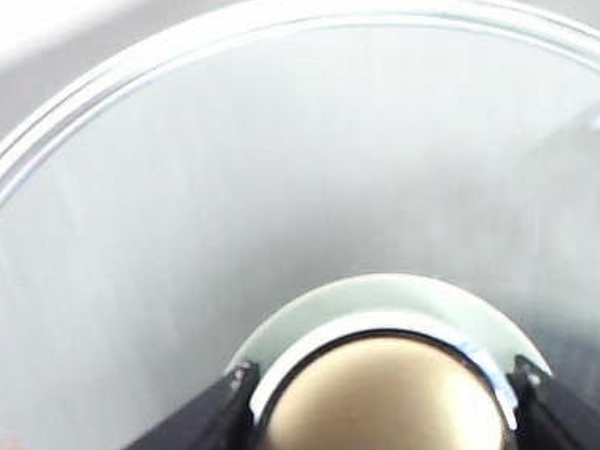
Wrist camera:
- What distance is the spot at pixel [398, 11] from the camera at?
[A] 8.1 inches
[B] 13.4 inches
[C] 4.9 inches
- [B]
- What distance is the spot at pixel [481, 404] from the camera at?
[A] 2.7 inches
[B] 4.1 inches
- [B]
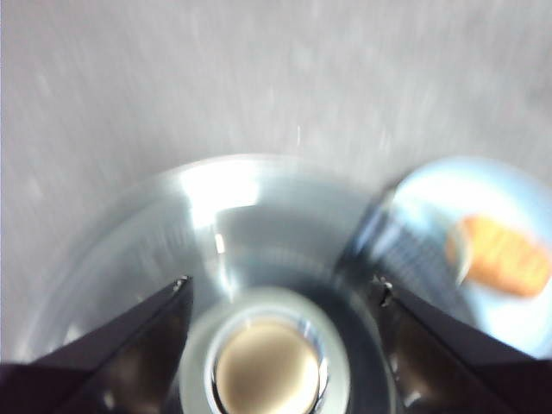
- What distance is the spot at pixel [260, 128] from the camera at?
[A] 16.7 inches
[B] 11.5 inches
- [A]
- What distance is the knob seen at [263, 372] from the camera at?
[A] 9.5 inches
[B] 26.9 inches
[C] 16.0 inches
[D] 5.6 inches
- [D]
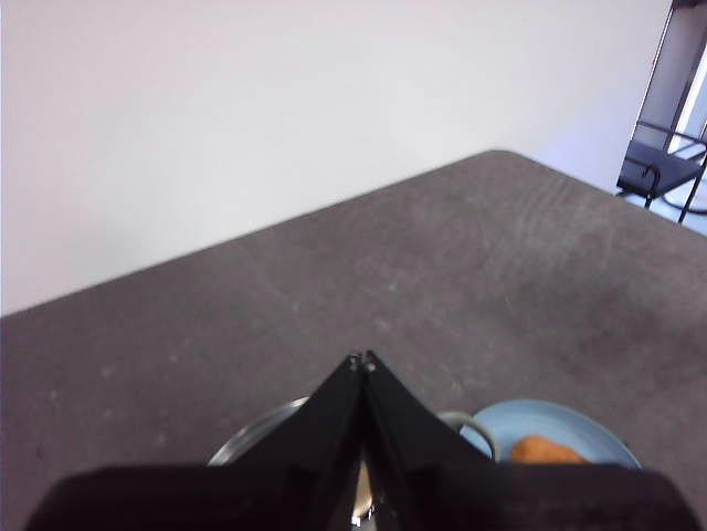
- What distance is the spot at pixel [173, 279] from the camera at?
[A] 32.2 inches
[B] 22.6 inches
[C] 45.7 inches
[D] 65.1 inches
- [A]
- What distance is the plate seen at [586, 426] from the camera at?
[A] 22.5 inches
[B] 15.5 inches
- [A]
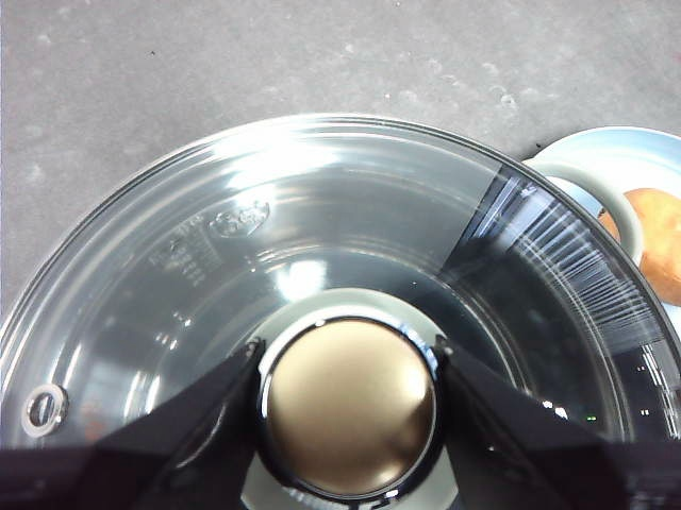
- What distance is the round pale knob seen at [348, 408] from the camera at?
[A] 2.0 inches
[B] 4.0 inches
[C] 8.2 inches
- [B]
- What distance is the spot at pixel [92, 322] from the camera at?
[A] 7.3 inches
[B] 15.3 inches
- [A]
